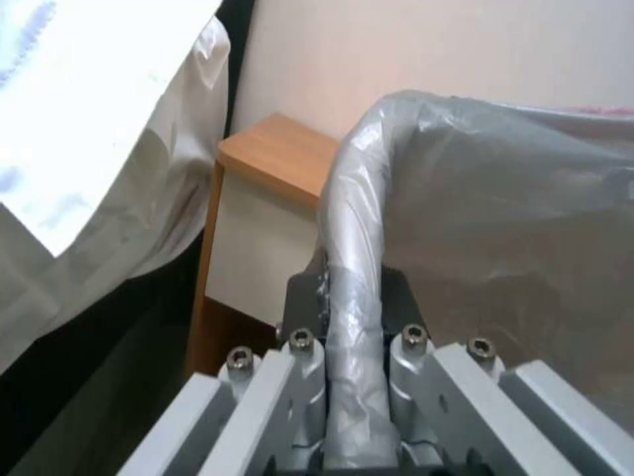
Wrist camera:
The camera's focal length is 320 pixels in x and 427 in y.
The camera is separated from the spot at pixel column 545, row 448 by 6.2cm.
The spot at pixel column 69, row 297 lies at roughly 24.0cm from the camera.
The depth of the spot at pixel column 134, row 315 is 49.5cm.
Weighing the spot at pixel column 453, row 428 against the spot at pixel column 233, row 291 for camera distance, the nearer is the spot at pixel column 453, row 428.
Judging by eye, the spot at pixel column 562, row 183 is 13.2cm from the camera.
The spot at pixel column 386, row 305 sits 11.2cm from the camera.
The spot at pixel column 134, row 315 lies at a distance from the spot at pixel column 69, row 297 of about 27.7cm.
